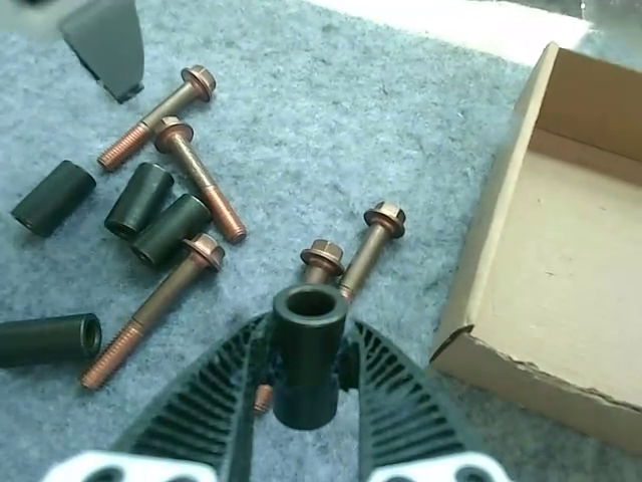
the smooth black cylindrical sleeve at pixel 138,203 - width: 18 mm
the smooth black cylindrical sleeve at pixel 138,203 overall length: 37 mm
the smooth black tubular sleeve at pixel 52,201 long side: 35 mm
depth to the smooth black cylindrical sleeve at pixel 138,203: 205 mm
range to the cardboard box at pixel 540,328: 196 mm
